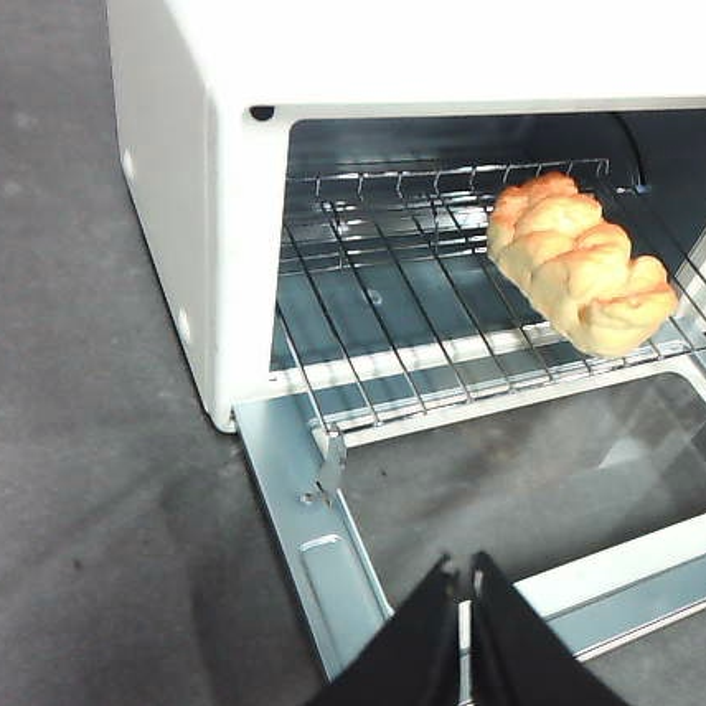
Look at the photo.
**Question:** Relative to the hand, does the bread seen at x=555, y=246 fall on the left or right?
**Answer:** right

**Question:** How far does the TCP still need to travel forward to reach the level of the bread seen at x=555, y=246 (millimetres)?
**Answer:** 253

